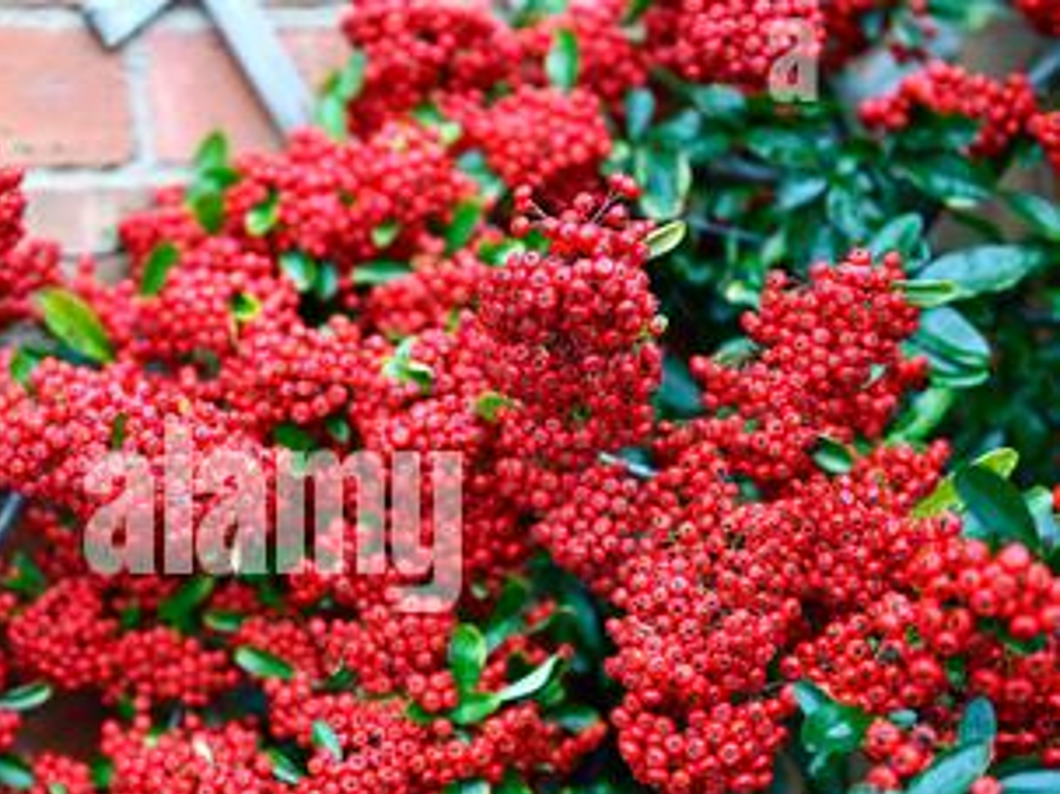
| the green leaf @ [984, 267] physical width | 21 millimetres |
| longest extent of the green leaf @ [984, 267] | 54 millimetres |
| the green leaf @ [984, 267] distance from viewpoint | 1107 millimetres |
